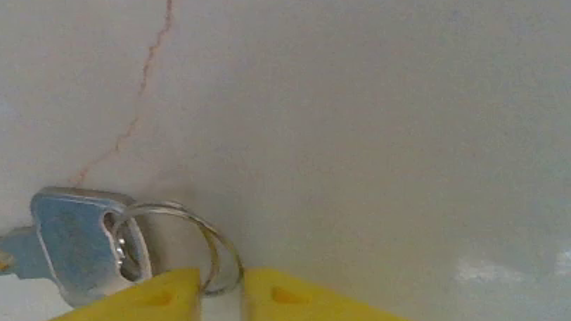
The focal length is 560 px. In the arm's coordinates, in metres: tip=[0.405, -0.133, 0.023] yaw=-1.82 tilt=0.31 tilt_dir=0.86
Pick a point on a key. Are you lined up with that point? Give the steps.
Key: pixel (68, 249)
Where the gripper would land: (225, 287)
Offset right in the picture ≈ -0.031 m
Offset up in the picture ≈ 0.003 m
Picture right, in the arm's axes = (cos(yaw), sin(yaw)) = (cos(-1.82), sin(-1.82)) = (-0.247, -0.969)
Picture up, in the arm's axes = (-sin(yaw), cos(yaw)) = (0.969, -0.247)
Move = offset right × picture right + offset up × picture up = -0.031 × (-0.247, -0.969) + 0.003 × (0.969, -0.247) = (0.011, 0.029) m
Goal = tip + move = (0.405, -0.133) + (0.011, 0.029) = (0.416, -0.104) m
Length of the move = √(0.011² + 0.029²) = 0.031 m
Lined up (within 0.02 m)? 0.031 ≥ 0.02, so no
